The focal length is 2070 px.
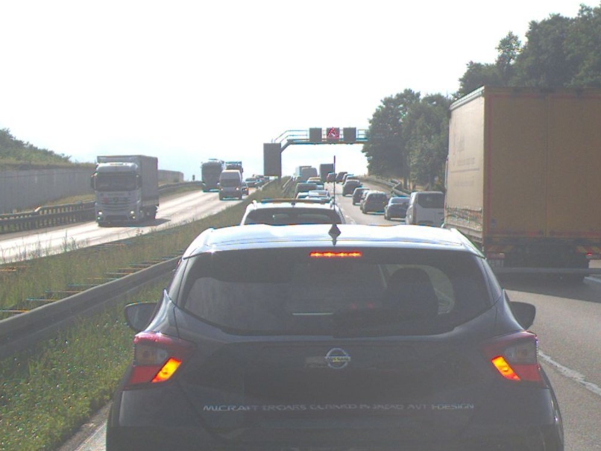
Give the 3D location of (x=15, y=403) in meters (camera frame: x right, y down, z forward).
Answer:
(-1.88, 1.17, 13.72)

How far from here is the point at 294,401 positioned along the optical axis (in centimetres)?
749

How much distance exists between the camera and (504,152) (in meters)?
40.6

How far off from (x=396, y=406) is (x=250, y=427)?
1.76 feet

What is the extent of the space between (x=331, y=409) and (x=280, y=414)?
0.21 m

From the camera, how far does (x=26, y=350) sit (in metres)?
15.4

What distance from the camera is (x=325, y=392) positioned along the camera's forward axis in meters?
7.41

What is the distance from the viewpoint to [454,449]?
751cm

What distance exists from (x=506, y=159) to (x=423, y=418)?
33.3m

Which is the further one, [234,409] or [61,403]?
[61,403]

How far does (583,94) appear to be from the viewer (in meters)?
40.8

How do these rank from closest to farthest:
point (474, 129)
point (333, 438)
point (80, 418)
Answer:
point (333, 438)
point (80, 418)
point (474, 129)

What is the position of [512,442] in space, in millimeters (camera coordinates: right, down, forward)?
(771, 784, 7471)

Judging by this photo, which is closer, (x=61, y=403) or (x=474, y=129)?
(x=61, y=403)

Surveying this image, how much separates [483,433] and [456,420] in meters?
0.14

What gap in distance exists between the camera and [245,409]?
7.42 metres

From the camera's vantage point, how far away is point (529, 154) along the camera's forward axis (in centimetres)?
4095

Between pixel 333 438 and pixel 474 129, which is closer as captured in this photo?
pixel 333 438

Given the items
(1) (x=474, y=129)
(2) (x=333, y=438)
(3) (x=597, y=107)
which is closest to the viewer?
(2) (x=333, y=438)

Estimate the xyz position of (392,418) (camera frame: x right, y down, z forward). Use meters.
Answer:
(0.33, 0.69, 7.45)

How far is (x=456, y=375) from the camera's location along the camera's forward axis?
24.9 feet

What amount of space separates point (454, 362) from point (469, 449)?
322 mm

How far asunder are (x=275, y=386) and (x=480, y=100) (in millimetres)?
34003
